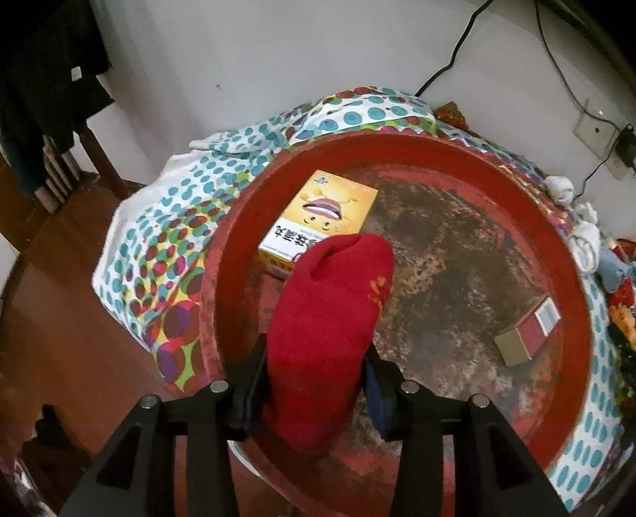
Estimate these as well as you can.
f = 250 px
the yellow box at (318, 219) z distance from camera = 6.0 inches
the red sock at (330, 318)-point (458, 343) closer to camera = The red sock at (330, 318)
point (145, 217) camera range = 14.1 inches
point (367, 111) camera distance = 10.4 inches
